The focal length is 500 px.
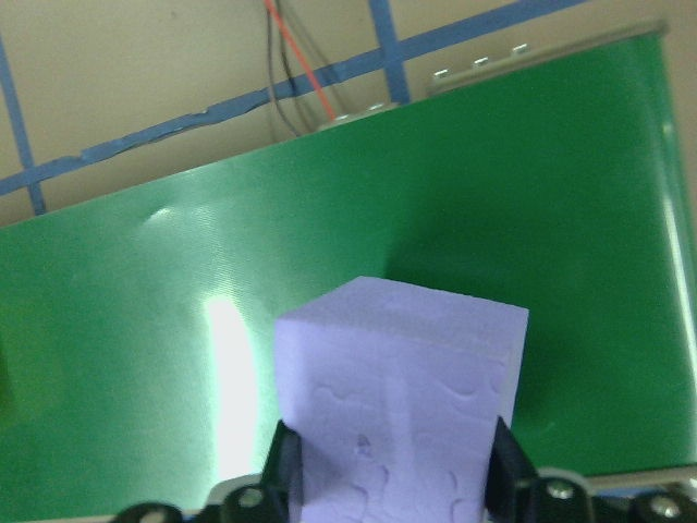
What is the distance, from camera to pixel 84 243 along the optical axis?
0.752 feet

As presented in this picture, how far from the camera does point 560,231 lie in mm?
178

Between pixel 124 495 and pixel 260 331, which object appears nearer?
pixel 260 331

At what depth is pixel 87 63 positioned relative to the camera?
11.78 inches

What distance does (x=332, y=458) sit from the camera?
137 mm

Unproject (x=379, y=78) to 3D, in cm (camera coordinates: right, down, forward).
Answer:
(1.4, -9.2, 25.6)

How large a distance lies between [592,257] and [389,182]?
0.077m

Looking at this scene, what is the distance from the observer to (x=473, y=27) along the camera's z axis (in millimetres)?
241

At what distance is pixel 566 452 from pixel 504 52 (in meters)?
0.178

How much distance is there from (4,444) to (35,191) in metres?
0.155

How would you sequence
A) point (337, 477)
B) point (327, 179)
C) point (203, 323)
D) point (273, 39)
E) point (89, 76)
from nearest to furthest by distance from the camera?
point (337, 477), point (327, 179), point (203, 323), point (273, 39), point (89, 76)

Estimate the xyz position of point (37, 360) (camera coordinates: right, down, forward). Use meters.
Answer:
(-0.153, 0.048, 0.244)

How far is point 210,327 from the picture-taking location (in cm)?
21.8

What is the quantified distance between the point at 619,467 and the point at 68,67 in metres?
0.351

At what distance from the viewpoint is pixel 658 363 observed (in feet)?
0.571

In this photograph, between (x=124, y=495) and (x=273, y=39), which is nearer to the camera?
(x=124, y=495)

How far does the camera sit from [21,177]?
1.057 ft

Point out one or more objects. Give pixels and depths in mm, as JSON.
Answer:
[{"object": "purple block", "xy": [396, 404], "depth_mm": 130}]
